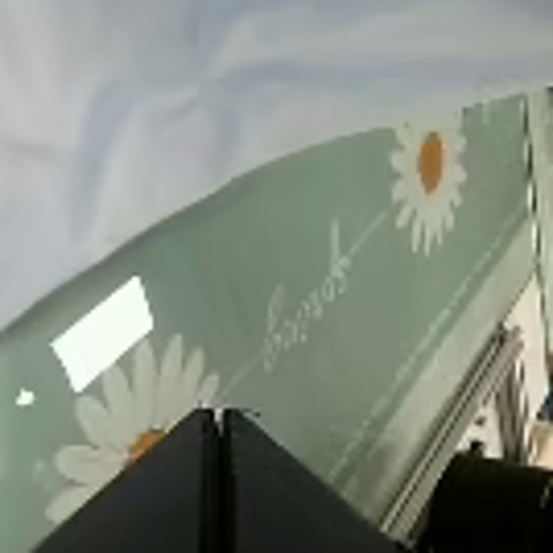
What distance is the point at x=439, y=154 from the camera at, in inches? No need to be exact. Around 26 in.
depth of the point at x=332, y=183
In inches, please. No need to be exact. The camera is 21 in from the point at x=332, y=183.
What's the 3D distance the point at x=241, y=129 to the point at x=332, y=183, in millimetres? 92 mm or so.
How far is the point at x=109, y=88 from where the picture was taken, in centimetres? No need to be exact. I'd estimate 38 cm.
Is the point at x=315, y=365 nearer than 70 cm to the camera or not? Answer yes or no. Yes
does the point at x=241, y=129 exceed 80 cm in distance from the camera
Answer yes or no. No
